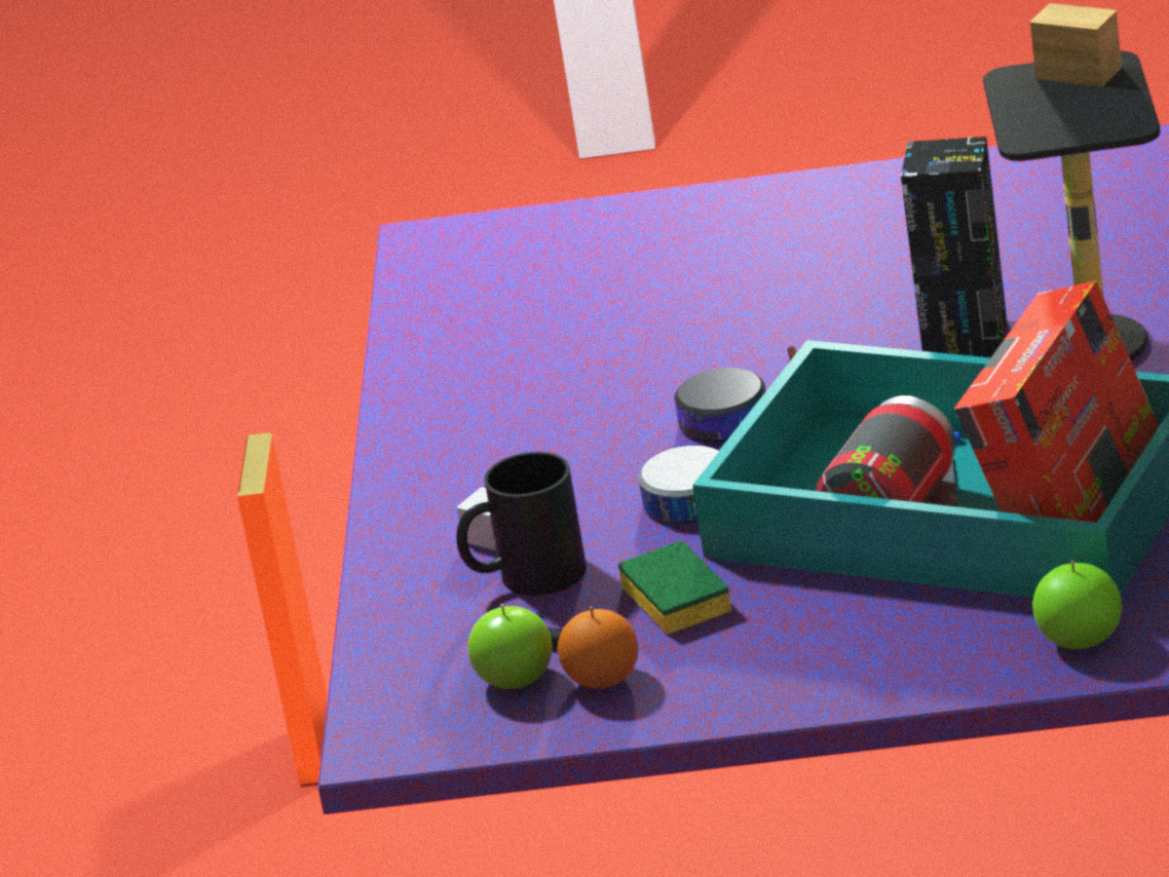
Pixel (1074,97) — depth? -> Close to 3.9 meters.
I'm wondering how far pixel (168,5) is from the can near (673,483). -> It comes to 3.6 meters.
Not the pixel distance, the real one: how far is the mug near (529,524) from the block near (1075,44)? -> Around 0.7 meters.
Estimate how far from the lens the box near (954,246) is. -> Estimated at 3.9 meters.
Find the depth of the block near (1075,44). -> It's roughly 3.9 meters from the lens.
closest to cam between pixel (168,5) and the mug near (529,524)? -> That's the mug near (529,524).
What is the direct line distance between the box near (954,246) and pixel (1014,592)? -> About 0.4 meters.
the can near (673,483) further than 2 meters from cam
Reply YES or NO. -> YES
